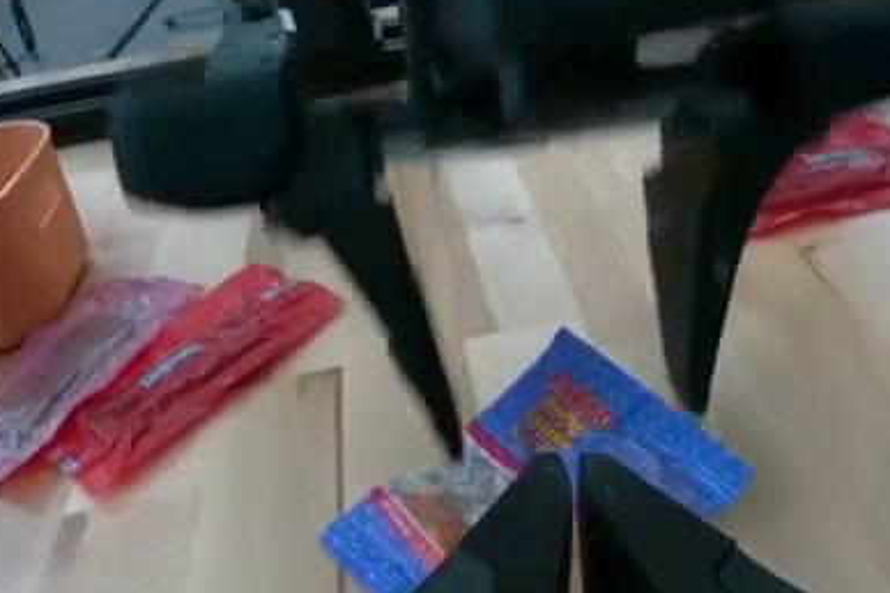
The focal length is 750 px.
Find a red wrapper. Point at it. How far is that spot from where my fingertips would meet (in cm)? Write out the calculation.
Where the fingertips would meet: pixel (574, 484), depth ≈ 11.0 cm
Red wrapper: pixel (247, 325), depth ≈ 27.8 cm
Ahead = object depth − fingertip depth = 27.8 − 11.0 = 16.8 cm
Right of the fingertips ≈ -10.7 cm
Down from the fingertips ≈ -3.0 cm
Distance = √(ahead² + right² + down²) = √(16.8² + (-10.7)² + (-3.0)²) = 20.1 cm
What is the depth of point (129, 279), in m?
0.322
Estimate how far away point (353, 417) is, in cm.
24.3
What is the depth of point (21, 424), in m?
0.255
